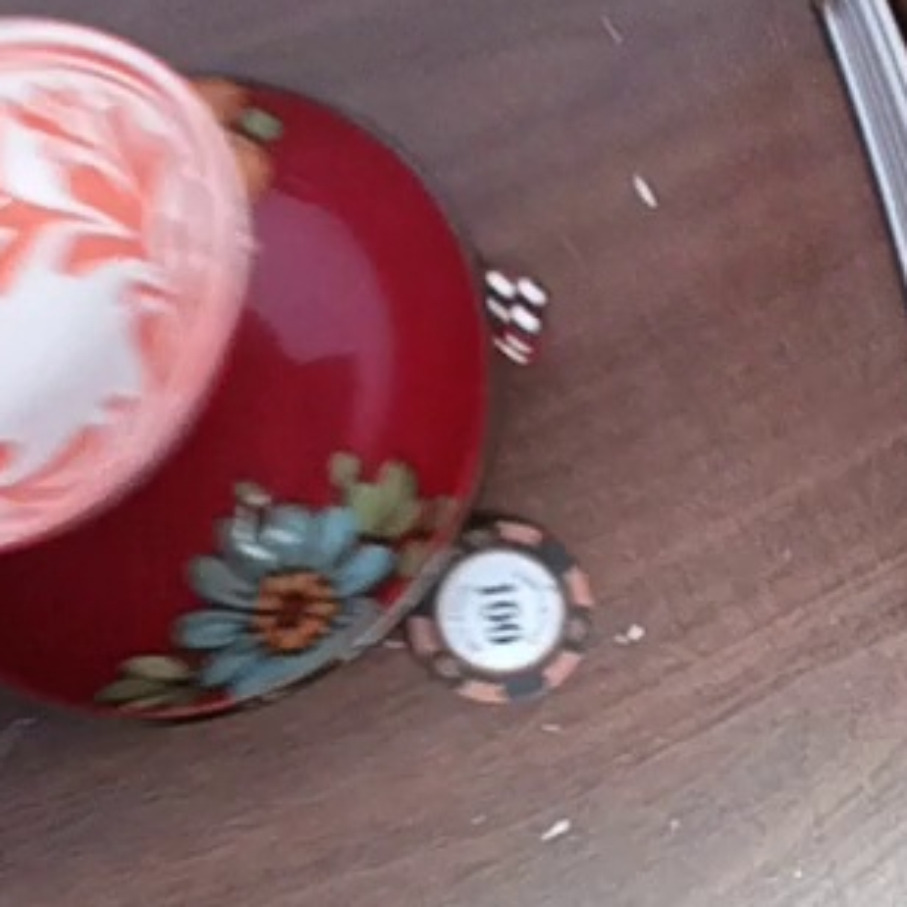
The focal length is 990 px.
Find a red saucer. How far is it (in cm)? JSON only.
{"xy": [266, 555], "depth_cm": 21.9}
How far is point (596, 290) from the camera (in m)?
0.237
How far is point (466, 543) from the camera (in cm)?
22.1
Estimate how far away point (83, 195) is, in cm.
21.6
